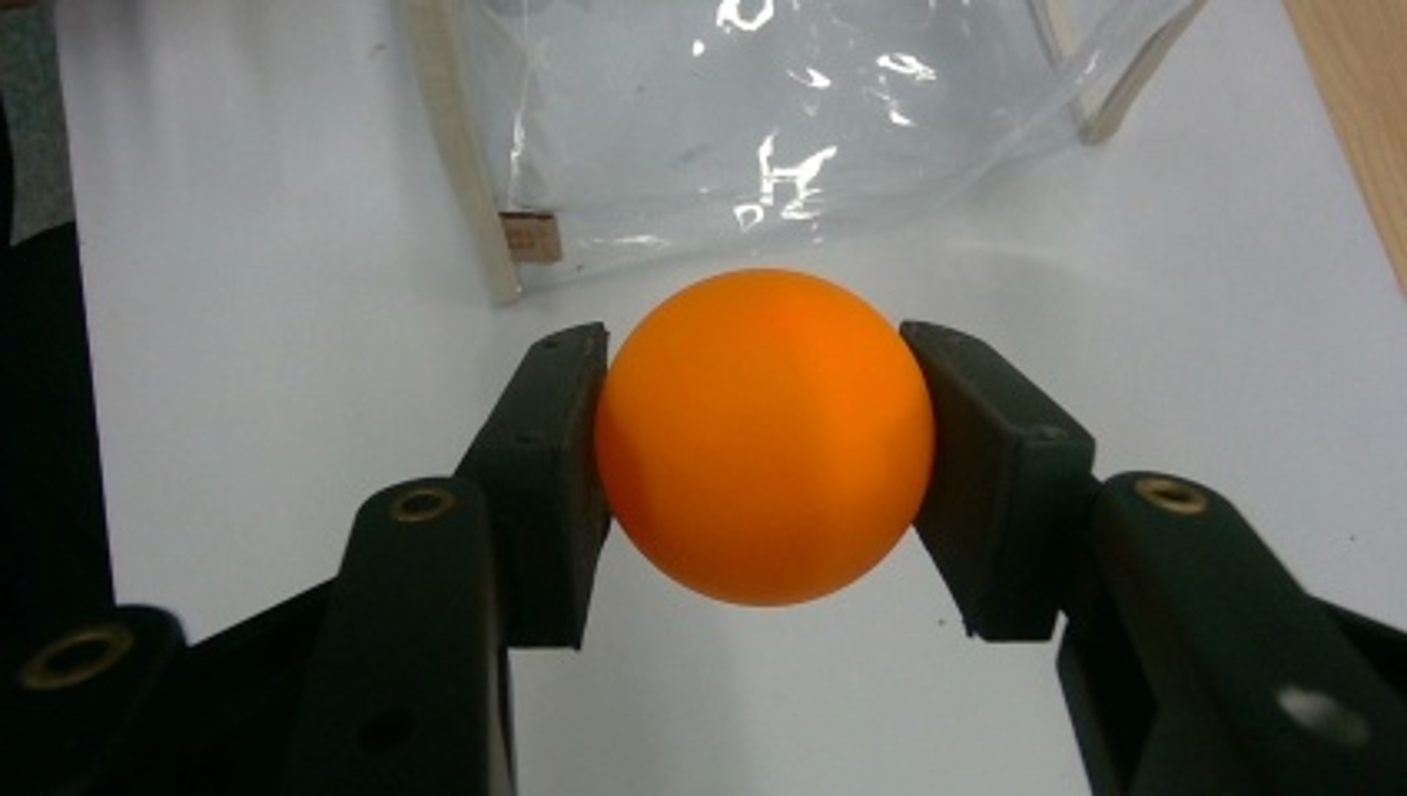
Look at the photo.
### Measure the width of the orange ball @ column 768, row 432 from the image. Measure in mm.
Maybe 42 mm.

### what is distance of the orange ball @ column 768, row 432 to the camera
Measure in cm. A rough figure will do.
It's roughly 8 cm from the lens.

